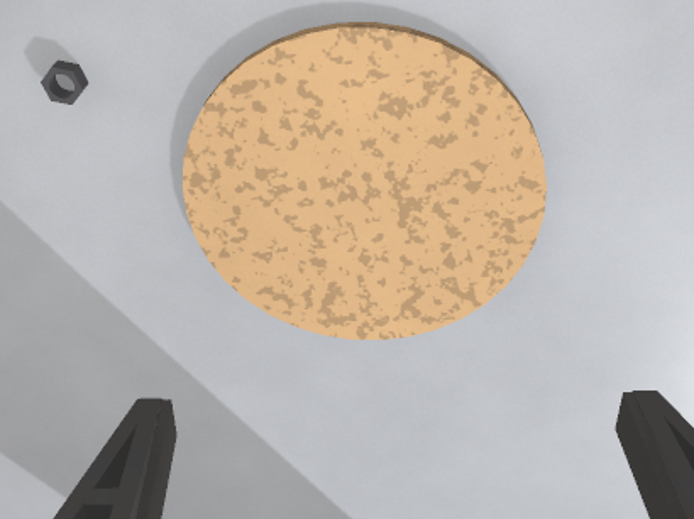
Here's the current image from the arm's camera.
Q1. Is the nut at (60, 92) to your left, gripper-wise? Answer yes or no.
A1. yes

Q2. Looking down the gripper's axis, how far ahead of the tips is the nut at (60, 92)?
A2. Looks like 0.098 m.

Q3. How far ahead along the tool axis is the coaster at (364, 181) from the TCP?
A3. The coaster at (364, 181): 0.089 m.

